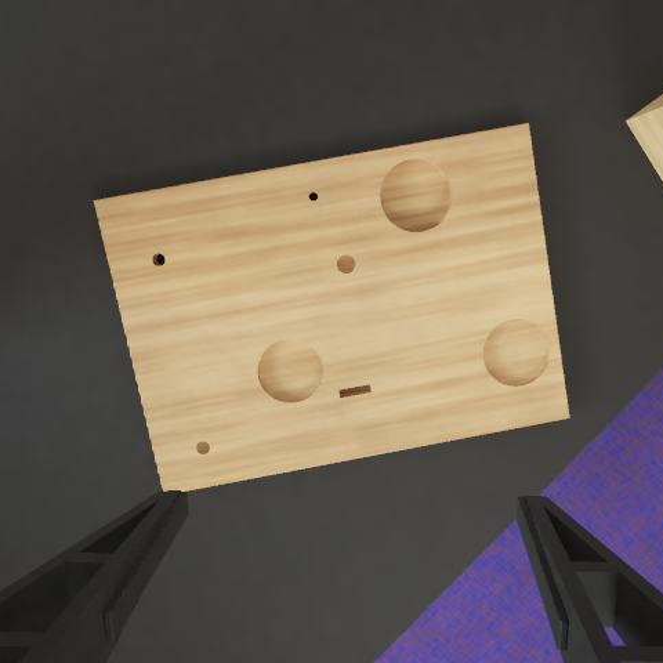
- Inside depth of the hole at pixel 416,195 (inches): 0.3 inches
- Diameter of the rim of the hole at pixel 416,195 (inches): 1.4 inches
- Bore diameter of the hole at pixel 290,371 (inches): 1.3 inches
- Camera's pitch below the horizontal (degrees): 82°
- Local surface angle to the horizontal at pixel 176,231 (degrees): 0°
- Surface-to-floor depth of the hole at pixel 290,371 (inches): 0.2 inches
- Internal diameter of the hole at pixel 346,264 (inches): 0.4 inches
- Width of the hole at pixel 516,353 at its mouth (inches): 1.4 inches
